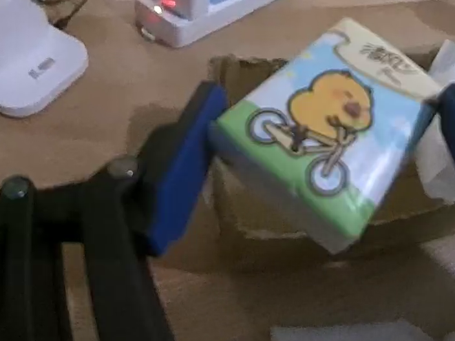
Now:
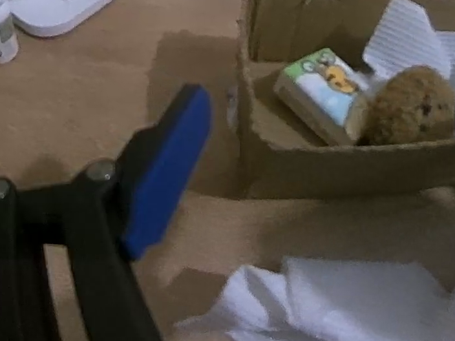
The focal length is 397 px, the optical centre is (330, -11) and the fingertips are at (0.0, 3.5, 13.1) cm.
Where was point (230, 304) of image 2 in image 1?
out of view
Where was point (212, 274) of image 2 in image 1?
out of view
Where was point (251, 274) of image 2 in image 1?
out of view
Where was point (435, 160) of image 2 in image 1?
[411, 223]
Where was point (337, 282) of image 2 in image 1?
out of view
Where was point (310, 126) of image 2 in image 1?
[285, 202]
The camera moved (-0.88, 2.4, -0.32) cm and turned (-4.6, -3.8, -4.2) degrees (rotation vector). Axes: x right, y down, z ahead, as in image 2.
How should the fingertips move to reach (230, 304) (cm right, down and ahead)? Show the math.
Match in image 1: out of view, so can't triangulate
Depth by eye ~ 11.5 cm
Right of the camera ~ -3.9 cm
Down from the camera ~ 12.3 cm
From the fingertips = (right, down, depth) - fingertips = (-3.9, 12.3, 11.5) - (0.0, 3.5, 13.1) = (-3.9, 8.8, -1.6) cm
Between the fingers? no
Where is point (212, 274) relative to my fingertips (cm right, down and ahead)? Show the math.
Match in image 1: out of view, so can't triangulate
Depth by eye ~ 14.9 cm
Right of the camera ~ -5.7 cm
Down from the camera ~ 13.8 cm
From the fingertips = (right, down, depth) - fingertips = (-5.7, 13.8, 14.9) - (0.0, 3.5, 13.1) = (-5.7, 10.3, 1.8) cm
Between the fingers? no
